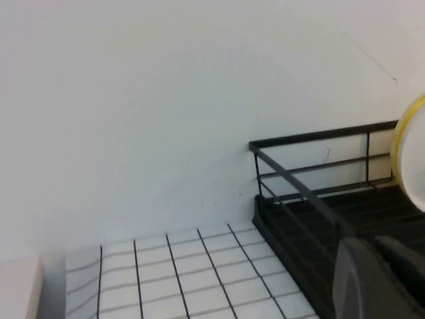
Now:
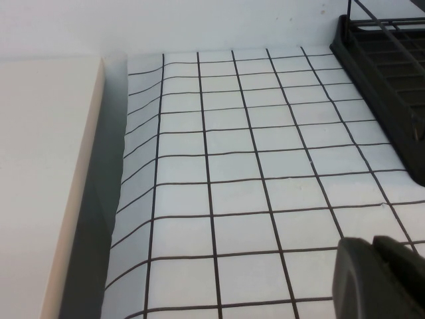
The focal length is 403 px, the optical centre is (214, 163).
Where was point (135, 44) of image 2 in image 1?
[73, 241]
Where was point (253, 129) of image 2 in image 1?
[191, 316]
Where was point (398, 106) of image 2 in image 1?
[315, 278]
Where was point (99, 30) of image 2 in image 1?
[37, 233]
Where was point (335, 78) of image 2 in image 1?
[260, 252]
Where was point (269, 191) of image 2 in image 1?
out of view
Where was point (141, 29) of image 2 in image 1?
[79, 227]
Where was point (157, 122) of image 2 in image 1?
out of view
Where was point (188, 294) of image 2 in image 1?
out of view
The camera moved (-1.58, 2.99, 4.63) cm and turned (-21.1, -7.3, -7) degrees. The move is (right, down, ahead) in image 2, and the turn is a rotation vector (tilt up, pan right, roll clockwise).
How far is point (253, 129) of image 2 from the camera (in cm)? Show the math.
Same point in image 1: (191, 316)
Lens distortion: small
With the camera's turn undone = (191, 316) rotated by (21.1, 7.3, 7) degrees = (234, 160)
Disparity in y = 160 − 129 = 31 px
Pixels from centre = 160 − 163 = -3 px
Depth = (focal length × move down − pixels from centre × move ahead) / disparity = (403 × 2.99 − (-3) × 4.63) / 31 = (1204.97 − (-13.89)) / 31 = 1218.86 / 31 = 39.3 cm
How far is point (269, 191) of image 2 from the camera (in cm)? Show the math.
Same point in image 1: out of view, so can't triangulate
Depth by eye ≈ 32.4 cm
